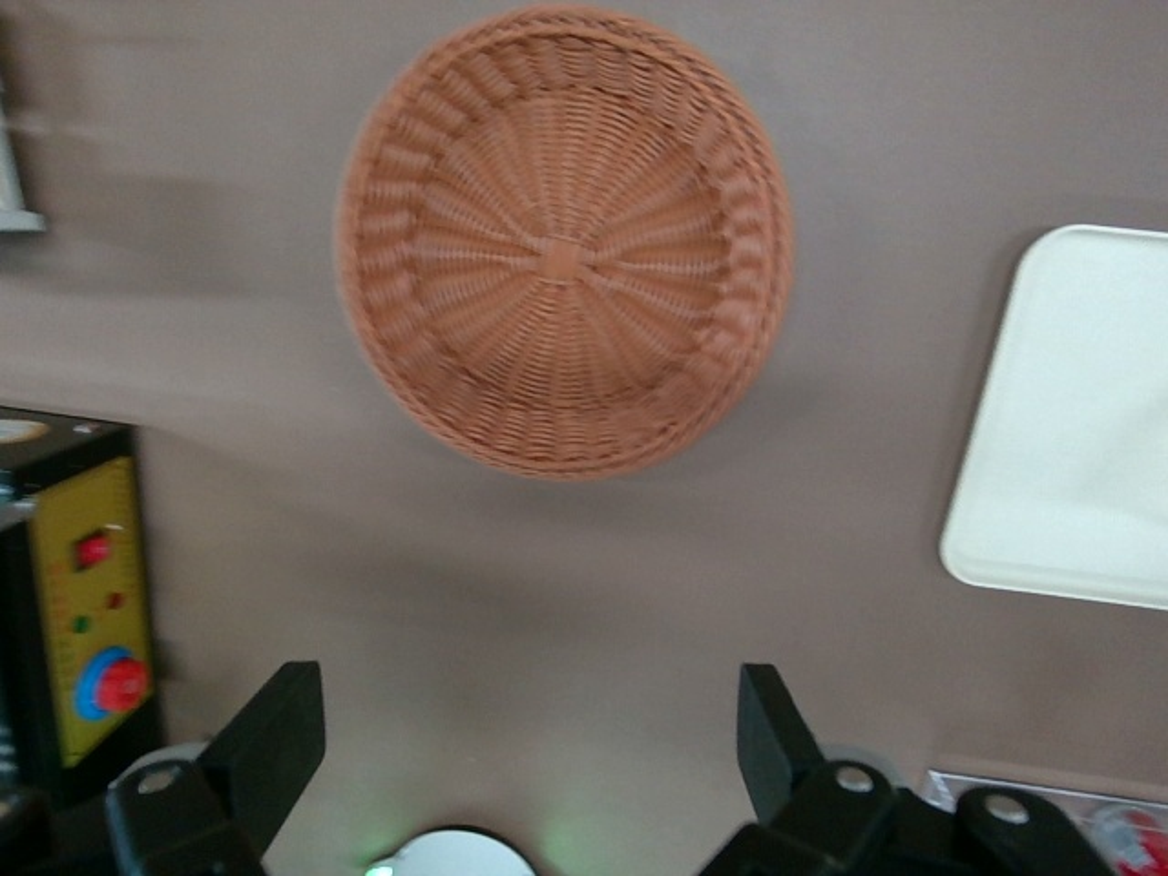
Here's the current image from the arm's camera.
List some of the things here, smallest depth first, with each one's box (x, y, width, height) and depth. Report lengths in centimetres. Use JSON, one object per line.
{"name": "round wicker basket", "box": [338, 7, 454, 473], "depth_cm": 48.7}
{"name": "white plastic tray", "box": [942, 224, 226, 384], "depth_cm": 51.9}
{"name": "white round object", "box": [0, 420, 49, 23], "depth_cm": 52.9}
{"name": "yellow and black control box", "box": [0, 407, 162, 400], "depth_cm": 54.5}
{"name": "white round object", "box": [117, 741, 91, 40], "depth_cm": 66.5}

